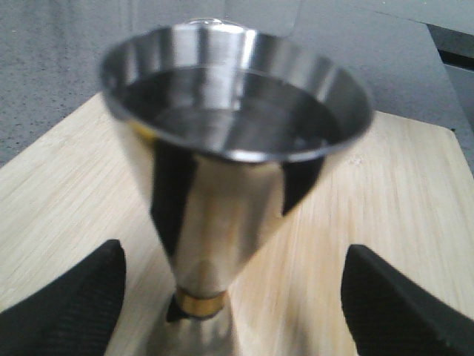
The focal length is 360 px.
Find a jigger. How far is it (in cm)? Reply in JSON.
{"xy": [234, 116], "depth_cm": 8.3}
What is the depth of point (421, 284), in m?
0.182
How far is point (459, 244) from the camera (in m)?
0.209
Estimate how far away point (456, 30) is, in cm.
70.3
